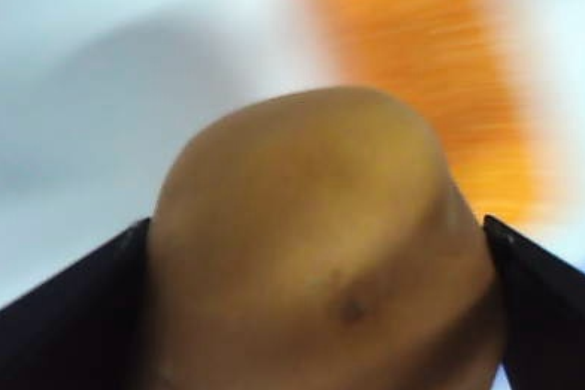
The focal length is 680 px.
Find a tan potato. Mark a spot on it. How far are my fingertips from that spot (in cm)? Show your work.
Where the fingertips would meet: pixel (315, 242), depth ≈ 13.3 cm
Tan potato: pixel (326, 320), depth ≈ 9.2 cm
Ahead = object depth − fingertip depth = 9.2 − 13.3 = -4.1 cm
Right of the fingertips ≈ 0.1 cm
Down from the fingertips ≈ 0.2 cm
Total distance = √(ahead² + right² + down²) = √((-4.1)² + 0.1² + 0.2²) = 4.1 cm
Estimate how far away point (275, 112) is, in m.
0.109
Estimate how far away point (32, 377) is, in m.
0.084
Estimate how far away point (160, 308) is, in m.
0.103
